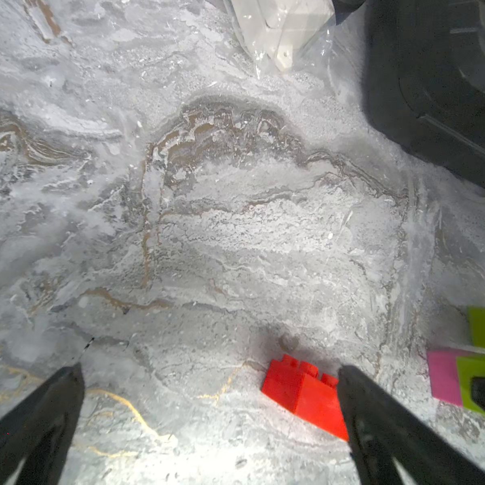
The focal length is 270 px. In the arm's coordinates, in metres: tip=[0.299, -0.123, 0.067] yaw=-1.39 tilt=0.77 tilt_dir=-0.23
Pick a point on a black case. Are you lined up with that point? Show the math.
Black case: pixel (483, 81)
Going straight down, the gripper lands at: (172, 351)
Error right in the image ≈ 0.177 m
Error up in the image ≈ 0.151 m
Image right, in the arm's axes = (cos(yaw), sin(yaw)) = (cos(-1.39), sin(-1.39)) = (0.180, -0.984)
Image up, in the arm's axes = (-sin(yaw), cos(yaw)) = (0.984, 0.180)
Move = error right · image right + error up · image up = 0.177 · (0.180, -0.984) + 0.151 · (0.984, 0.180) = (0.180, -0.147) m
Goal = tip + move = (0.299, -0.123) + (0.180, -0.147) = (0.479, -0.270) m
Distance to move = √(0.180² + (-0.147)²) = 0.232 m
Lined up (within 0.02 m)? 0.232 ≥ 0.02, so no
